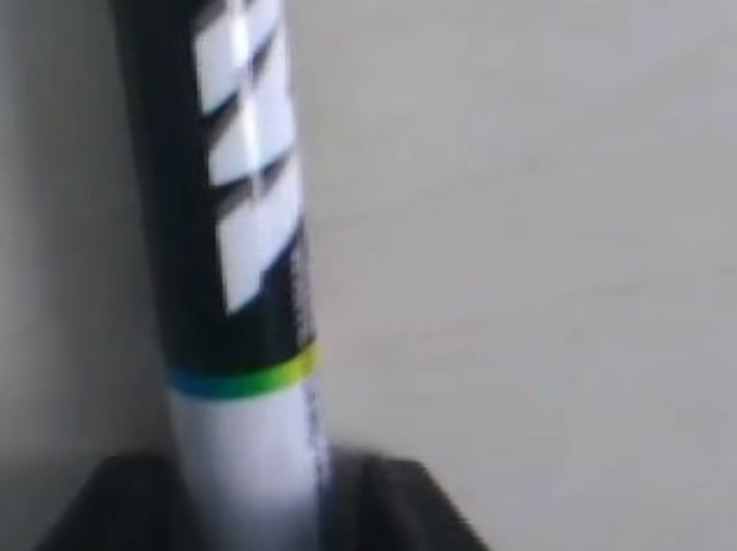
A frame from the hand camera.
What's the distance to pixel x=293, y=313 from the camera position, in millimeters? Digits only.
102

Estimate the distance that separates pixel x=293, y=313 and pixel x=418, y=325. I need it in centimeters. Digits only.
2.0

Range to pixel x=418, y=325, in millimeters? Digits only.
118

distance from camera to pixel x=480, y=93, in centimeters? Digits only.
11.0

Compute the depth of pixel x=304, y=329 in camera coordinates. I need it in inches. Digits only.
4.1

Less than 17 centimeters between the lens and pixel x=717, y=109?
Yes

